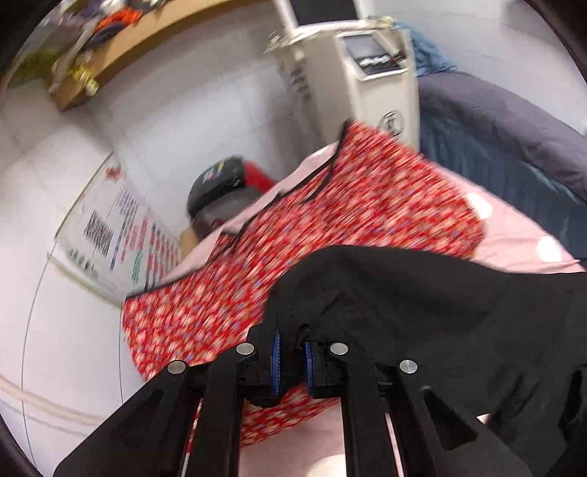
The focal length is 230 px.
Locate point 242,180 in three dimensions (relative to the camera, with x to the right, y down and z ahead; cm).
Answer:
(-22.5, -28.7, 93.5)

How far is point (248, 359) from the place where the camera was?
73 mm

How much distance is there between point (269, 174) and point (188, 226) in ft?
1.963

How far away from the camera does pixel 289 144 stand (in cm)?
118.8

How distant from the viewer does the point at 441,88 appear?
2.397 ft

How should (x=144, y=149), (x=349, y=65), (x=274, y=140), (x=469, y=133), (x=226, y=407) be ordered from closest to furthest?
(x=226, y=407) < (x=349, y=65) < (x=469, y=133) < (x=144, y=149) < (x=274, y=140)

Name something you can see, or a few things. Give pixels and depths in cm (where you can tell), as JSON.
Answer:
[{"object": "white appliance", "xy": [381, 80], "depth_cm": 54.9}, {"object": "red floral garment", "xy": [293, 239]}, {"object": "pink sheet", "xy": [514, 235]}]

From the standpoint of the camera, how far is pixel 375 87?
56.3 cm

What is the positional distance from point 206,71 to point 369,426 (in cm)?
118.0

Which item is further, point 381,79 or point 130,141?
point 130,141

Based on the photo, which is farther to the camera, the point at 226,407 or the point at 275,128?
the point at 275,128

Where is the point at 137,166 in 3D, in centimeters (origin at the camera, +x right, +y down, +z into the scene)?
(-83.0, -42.5, 92.6)

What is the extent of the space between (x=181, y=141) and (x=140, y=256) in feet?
1.956

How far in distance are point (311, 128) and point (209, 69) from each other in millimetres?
573

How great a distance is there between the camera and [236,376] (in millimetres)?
62

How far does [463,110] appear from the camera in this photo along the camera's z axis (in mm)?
649

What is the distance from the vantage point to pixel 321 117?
728mm

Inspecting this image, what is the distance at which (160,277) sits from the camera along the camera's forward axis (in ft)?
2.934
